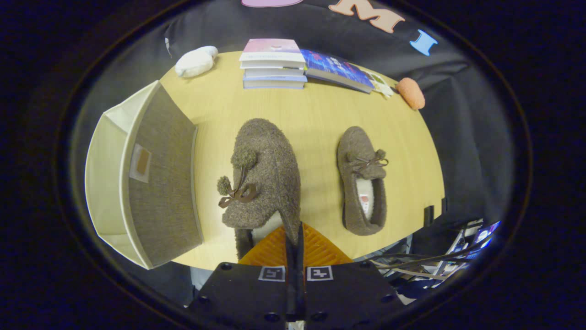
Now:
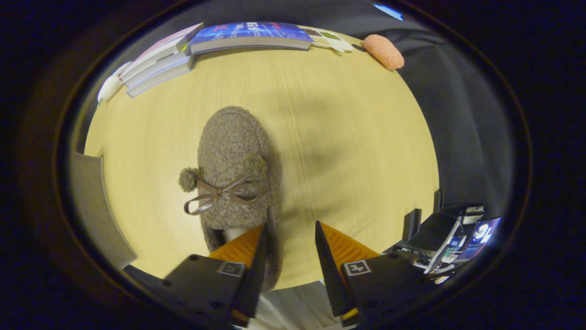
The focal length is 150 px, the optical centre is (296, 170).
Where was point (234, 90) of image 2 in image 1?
[341, 115]
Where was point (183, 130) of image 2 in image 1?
[315, 130]
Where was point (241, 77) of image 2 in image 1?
[342, 107]
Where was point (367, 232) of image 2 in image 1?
[408, 211]
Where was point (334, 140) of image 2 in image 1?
[392, 155]
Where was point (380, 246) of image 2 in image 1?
[413, 225]
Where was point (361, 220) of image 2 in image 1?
[405, 202]
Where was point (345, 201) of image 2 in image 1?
[398, 189]
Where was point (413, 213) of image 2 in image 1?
[430, 207]
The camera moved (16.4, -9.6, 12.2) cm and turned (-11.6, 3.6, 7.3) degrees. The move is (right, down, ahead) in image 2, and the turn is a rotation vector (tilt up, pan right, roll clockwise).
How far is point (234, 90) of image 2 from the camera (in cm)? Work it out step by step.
Match in image 1: (341, 115)
Lens distortion: too large to triangulate
Estimated depth ≈ 18.6 cm
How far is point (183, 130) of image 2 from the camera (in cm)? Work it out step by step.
Match in image 1: (315, 130)
Lens distortion: too large to triangulate
Estimated depth ≈ 16.0 cm
